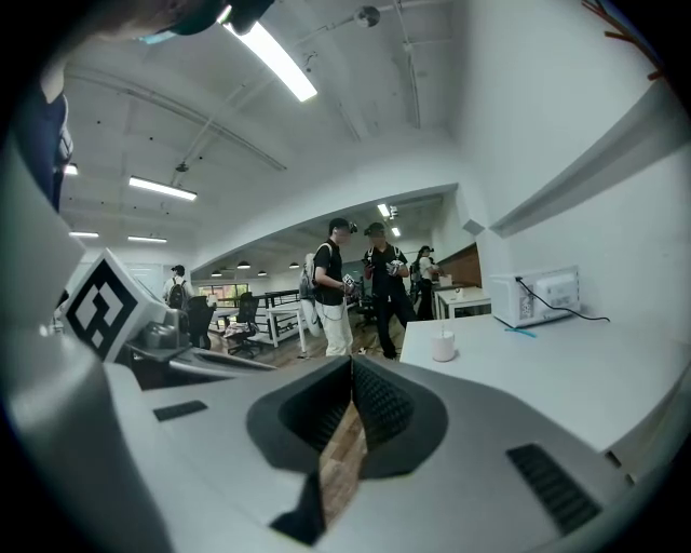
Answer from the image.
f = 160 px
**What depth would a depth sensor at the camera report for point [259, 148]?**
2.2 m

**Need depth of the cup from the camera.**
0.5 m

